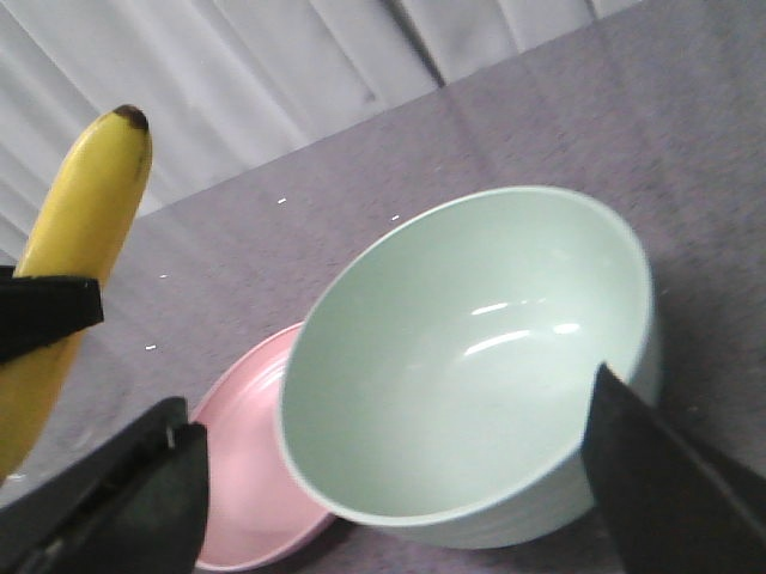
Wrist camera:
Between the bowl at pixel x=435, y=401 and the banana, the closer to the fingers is the banana.
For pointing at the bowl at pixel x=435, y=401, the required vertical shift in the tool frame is down.
